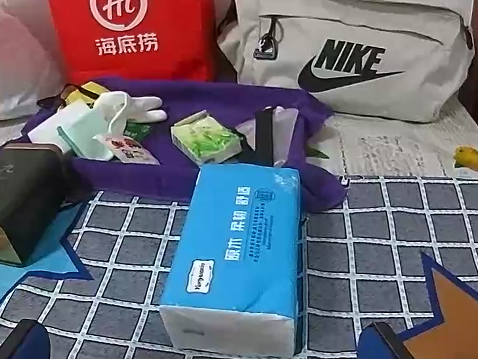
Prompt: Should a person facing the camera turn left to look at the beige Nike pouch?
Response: yes

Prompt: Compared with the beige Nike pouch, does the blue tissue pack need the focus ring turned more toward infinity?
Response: no

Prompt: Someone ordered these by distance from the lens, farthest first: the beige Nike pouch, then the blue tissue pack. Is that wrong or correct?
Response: correct

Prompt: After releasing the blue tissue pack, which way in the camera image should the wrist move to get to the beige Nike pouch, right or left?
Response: right

